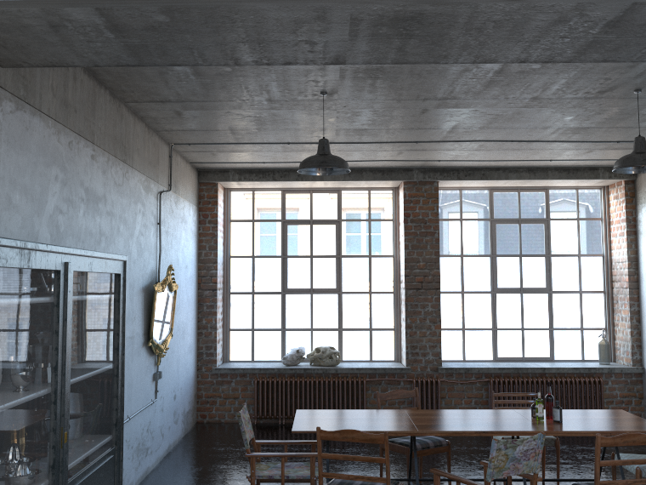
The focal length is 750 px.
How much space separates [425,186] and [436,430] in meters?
6.11

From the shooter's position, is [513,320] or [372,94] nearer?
[372,94]

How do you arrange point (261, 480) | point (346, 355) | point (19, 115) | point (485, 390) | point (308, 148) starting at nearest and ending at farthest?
point (19, 115)
point (261, 480)
point (308, 148)
point (485, 390)
point (346, 355)

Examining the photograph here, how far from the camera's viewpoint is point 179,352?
1028 cm

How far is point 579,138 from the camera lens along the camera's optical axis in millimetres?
9397

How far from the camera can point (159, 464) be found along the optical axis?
29.3ft

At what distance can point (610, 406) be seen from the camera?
11624 millimetres

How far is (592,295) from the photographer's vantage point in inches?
492

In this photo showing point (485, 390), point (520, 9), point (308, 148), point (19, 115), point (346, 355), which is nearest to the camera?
point (520, 9)

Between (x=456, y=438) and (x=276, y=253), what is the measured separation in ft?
13.7

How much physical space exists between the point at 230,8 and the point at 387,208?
359 inches

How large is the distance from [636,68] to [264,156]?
5.46 metres

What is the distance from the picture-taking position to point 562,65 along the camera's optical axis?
624 cm

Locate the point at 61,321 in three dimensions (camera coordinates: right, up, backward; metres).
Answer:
(-1.38, -0.41, -3.98)

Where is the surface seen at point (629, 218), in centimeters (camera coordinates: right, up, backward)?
(476, 38, -1179)

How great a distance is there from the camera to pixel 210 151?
10.1 m

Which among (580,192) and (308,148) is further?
(580,192)

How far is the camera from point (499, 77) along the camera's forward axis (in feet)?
21.6

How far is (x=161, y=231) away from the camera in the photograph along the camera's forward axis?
8.92m

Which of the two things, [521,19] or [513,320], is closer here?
[521,19]

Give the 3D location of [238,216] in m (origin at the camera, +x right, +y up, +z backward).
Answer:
(-1.42, 0.44, -12.59)

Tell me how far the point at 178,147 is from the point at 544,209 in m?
6.25

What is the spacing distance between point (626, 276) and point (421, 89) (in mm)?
6443
